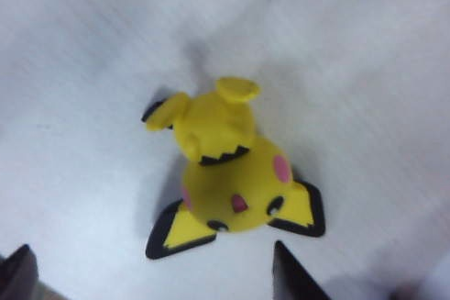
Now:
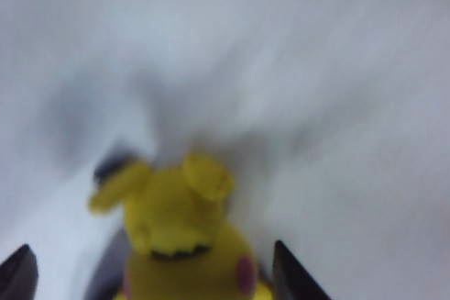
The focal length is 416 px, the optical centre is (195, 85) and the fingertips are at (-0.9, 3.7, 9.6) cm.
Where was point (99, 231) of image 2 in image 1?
[157, 160]
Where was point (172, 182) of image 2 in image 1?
[211, 101]
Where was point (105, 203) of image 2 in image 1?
[158, 124]
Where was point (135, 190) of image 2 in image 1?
[181, 112]
